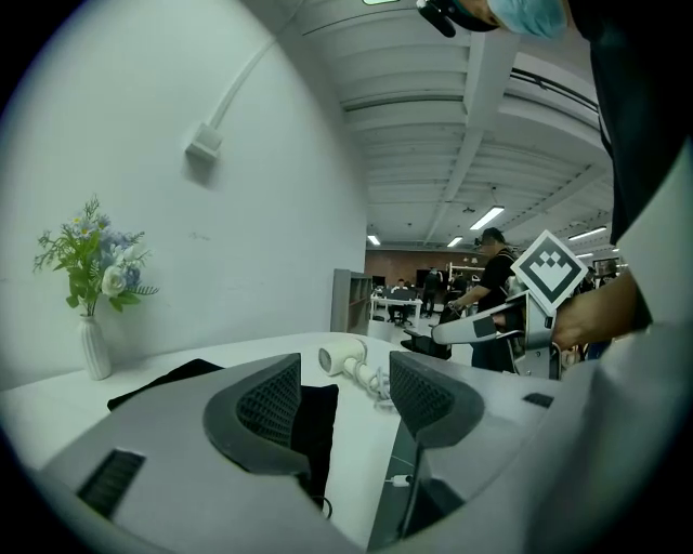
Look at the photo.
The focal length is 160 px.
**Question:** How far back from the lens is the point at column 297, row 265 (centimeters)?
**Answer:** 84.3 centimeters

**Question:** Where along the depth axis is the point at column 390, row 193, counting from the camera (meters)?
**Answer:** 2.948 meters

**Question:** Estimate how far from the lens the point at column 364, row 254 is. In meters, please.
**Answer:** 2.221 meters

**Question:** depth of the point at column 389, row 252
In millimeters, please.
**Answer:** 4539 millimeters

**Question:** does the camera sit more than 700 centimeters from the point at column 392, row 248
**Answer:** No

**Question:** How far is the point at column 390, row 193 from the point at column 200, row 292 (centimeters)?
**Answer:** 330.9 centimeters

